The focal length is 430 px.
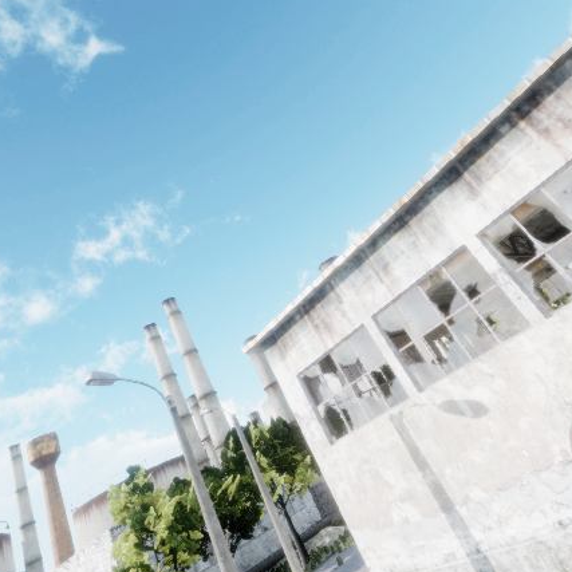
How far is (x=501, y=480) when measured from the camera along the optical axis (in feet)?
38.7

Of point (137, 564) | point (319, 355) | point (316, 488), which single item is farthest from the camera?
point (316, 488)

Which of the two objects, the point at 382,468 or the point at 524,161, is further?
the point at 382,468

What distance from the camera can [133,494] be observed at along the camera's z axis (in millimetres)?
27065

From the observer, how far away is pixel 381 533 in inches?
567

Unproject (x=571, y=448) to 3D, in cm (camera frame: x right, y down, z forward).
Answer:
(619, 346, 1006)

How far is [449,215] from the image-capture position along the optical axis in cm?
1211

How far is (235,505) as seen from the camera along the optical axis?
94.5 feet

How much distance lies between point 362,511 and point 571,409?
24.2 ft

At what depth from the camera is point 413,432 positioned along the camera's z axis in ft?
43.9

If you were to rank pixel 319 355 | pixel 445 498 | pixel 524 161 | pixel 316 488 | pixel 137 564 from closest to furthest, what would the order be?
pixel 524 161, pixel 445 498, pixel 319 355, pixel 137 564, pixel 316 488

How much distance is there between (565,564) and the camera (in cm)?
1099

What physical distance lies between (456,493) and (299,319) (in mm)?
7047

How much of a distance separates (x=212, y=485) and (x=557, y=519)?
72.2 feet

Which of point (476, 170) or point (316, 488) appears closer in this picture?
point (476, 170)

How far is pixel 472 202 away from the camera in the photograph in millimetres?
11669

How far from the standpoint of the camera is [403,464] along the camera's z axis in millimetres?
13671

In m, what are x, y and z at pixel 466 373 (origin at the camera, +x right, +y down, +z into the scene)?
(4.87, 2.29, 12.16)

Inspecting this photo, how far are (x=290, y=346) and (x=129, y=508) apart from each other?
18113 millimetres

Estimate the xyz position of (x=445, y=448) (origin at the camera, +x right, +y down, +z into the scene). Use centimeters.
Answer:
(443, 446, 1275)

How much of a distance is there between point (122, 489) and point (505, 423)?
76.1 feet

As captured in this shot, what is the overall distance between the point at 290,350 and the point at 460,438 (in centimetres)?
644

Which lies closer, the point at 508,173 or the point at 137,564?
the point at 508,173
